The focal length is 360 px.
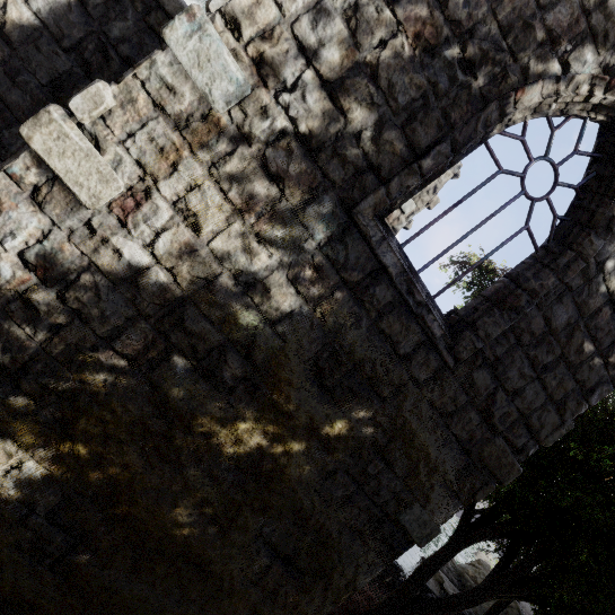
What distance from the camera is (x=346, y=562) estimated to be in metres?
4.62

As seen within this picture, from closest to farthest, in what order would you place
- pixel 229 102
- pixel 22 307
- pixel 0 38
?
pixel 229 102
pixel 22 307
pixel 0 38

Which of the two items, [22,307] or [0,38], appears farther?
[0,38]

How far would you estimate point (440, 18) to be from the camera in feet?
9.92

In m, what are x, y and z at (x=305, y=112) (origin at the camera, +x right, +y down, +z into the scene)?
(-0.02, -1.69, 3.03)

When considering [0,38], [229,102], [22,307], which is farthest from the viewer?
[0,38]

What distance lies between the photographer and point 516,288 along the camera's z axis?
13.4 ft

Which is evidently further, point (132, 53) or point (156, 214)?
point (132, 53)

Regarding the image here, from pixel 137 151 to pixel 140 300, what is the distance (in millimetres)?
1253

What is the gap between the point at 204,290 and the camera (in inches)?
130

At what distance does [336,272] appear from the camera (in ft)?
11.5

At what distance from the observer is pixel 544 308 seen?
4141mm

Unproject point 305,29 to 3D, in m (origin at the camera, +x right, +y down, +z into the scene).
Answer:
(-0.02, -2.28, 2.85)

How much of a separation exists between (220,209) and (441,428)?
11.4 feet

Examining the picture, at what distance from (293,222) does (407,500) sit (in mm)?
3635

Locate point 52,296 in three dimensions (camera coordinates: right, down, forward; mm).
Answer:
(-2157, -105, 3064)

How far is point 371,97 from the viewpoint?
310 cm

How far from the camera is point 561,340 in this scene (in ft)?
14.2

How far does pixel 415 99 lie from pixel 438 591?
25.4m

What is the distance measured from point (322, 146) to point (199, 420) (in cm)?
287

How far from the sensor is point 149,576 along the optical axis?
4076mm

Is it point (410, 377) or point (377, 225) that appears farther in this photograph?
point (410, 377)

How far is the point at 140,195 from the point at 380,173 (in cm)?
213
